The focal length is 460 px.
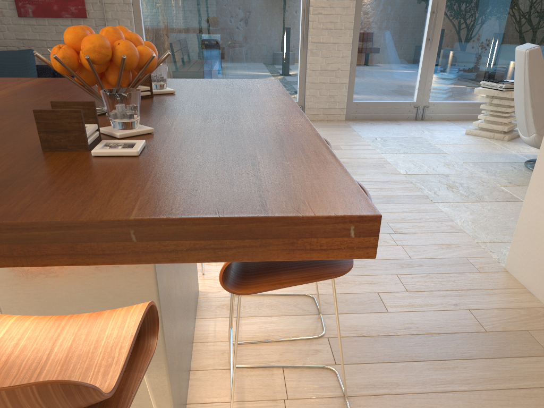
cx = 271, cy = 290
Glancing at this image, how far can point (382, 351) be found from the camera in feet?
6.17

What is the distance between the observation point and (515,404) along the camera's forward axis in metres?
1.63

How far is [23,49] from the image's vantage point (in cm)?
534

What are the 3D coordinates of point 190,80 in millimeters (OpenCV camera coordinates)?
(-356, -922, 2035)

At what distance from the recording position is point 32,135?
1.09 metres

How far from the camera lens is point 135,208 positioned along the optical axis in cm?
69

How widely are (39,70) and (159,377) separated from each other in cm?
518

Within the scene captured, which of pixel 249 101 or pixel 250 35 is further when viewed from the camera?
pixel 250 35

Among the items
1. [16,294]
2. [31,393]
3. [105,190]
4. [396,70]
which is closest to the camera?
[31,393]

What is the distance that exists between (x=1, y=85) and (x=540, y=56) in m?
3.80

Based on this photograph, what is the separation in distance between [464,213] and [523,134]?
59.2 inches

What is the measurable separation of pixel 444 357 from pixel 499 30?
5625 mm

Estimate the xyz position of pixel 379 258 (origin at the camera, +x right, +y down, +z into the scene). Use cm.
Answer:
(60, -18, 260)

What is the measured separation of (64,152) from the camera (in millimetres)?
959

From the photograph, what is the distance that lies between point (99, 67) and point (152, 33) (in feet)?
16.4

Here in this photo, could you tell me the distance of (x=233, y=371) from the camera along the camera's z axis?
131cm

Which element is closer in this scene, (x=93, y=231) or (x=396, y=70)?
(x=93, y=231)

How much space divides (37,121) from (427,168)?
382 cm

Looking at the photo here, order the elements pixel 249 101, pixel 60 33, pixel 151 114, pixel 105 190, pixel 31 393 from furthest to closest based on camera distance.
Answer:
1. pixel 60 33
2. pixel 249 101
3. pixel 151 114
4. pixel 105 190
5. pixel 31 393

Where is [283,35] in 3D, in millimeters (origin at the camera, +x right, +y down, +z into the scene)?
(137, -3060, 5568)

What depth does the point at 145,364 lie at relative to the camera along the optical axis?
91 cm

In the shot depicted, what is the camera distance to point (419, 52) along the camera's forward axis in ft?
19.0

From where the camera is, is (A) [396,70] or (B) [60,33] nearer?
(B) [60,33]
